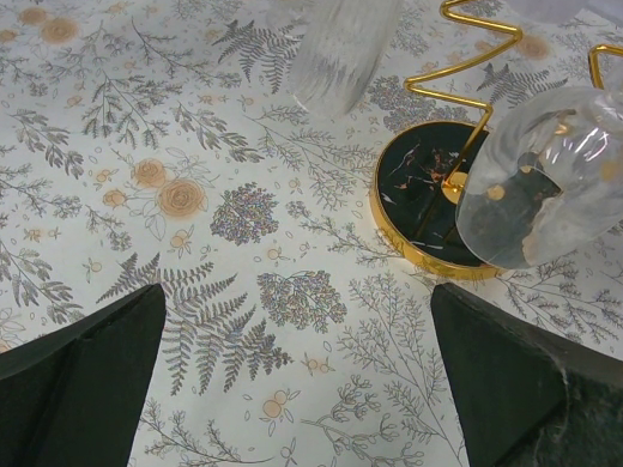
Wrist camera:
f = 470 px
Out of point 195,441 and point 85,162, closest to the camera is point 195,441.
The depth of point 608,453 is 66 millimeters.
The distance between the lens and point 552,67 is 522 millimeters.
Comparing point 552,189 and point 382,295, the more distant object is point 382,295.
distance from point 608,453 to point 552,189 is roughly 156 millimeters
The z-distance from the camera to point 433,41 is 528 millimeters.
